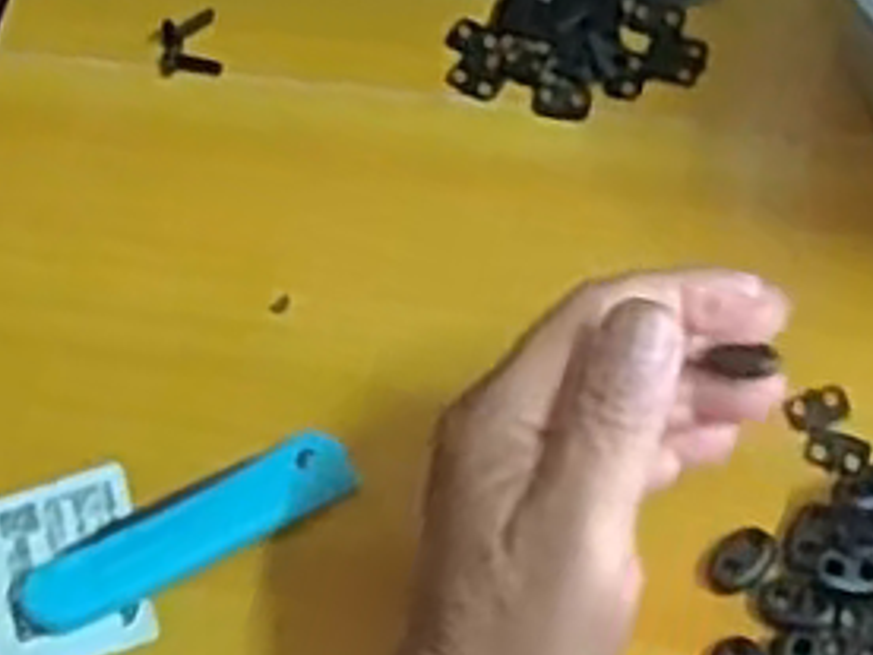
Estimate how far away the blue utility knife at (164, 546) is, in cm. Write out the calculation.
Opposite edges: (17, 624), (346, 451)
Actual span across the line of sight: about 10.8 cm
Span in the image = sqrt((346 - 17)^2 + (624 - 451)^2) = 372 px
Focal length: about 1780 px
Distance from the camera = focal length * actual span / span in the image = 1780 * 10.8 / 372 = 51.7 cm
